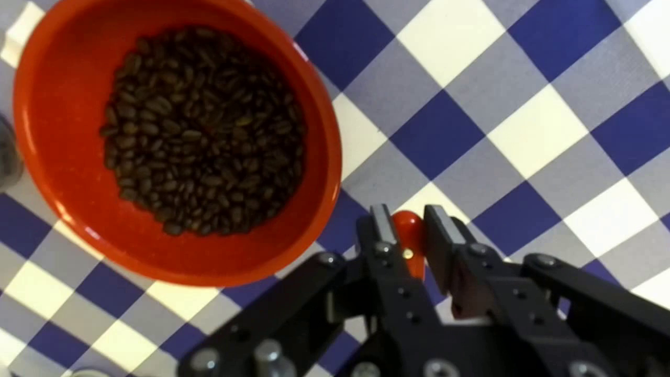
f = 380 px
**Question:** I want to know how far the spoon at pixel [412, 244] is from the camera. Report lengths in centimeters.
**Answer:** 15.6

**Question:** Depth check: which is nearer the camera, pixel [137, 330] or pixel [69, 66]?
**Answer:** pixel [69, 66]

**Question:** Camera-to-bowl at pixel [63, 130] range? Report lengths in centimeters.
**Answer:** 20.7

